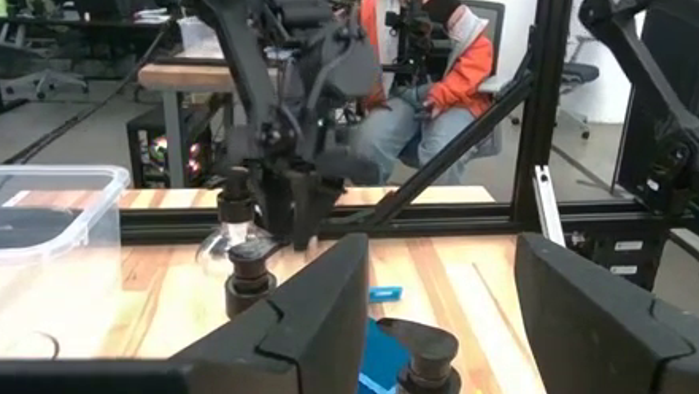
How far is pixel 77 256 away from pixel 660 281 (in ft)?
8.02

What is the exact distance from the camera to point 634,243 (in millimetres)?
757

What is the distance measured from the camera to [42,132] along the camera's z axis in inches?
147.37

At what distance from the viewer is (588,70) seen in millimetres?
3654

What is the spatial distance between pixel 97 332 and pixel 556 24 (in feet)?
2.07

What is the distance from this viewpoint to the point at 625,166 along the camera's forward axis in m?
2.93

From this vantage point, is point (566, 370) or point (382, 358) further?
point (382, 358)

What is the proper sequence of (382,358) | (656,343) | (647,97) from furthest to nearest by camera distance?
(647,97) > (382,358) > (656,343)

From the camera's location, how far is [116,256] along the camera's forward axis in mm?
581

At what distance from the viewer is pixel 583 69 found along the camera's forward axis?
12.009ft

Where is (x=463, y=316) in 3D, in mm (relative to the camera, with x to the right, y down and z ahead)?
(127, 132, 566)

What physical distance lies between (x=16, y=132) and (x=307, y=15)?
3.91 meters

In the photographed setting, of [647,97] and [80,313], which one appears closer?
[80,313]

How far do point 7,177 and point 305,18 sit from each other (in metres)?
0.33

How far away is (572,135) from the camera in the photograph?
12.443ft

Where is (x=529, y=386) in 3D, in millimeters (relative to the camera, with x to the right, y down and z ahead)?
(167, 175, 468)

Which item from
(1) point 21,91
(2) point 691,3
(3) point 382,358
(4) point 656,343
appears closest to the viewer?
(4) point 656,343

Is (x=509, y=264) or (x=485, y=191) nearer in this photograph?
(x=509, y=264)

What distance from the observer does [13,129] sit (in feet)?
12.50

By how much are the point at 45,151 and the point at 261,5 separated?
3378mm

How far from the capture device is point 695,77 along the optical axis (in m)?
2.35

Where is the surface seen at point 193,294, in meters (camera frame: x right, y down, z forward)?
(-0.175, 0.110, 0.610)

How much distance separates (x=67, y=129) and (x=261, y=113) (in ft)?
11.39
